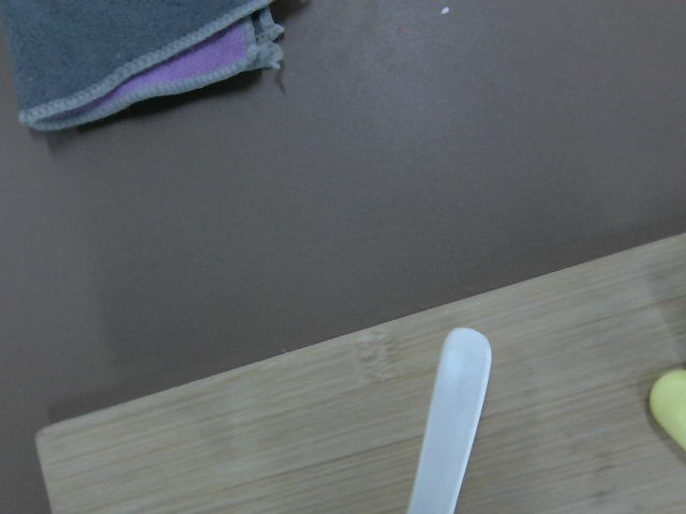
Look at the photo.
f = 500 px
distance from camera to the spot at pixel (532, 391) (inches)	7.0
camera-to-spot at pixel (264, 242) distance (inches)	8.3
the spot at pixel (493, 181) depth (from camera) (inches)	7.9
